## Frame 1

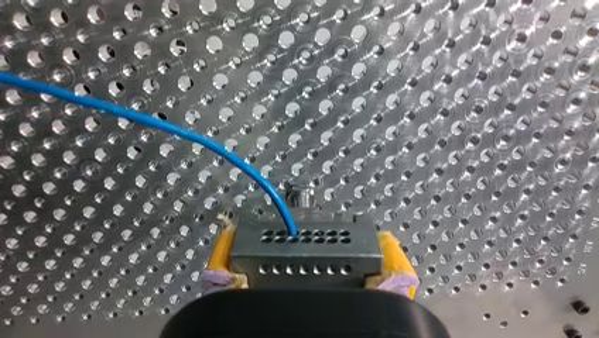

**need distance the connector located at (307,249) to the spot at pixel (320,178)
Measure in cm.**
16.2

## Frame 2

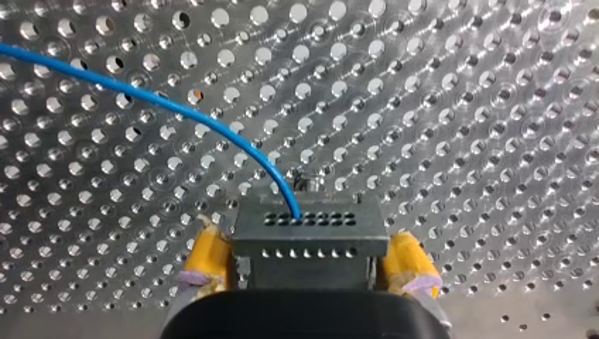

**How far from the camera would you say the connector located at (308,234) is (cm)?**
11.5

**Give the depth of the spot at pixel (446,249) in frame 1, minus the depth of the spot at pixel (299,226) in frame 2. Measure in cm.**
18.7

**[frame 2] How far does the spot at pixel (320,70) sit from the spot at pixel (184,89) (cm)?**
7.6

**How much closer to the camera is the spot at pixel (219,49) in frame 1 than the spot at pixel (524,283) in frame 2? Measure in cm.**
6.0

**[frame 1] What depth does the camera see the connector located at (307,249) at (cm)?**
11.6

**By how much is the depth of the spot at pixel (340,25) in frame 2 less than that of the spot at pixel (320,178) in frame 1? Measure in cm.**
5.6

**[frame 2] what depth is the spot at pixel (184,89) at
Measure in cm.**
23.7

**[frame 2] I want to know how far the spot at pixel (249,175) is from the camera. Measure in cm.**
26.1

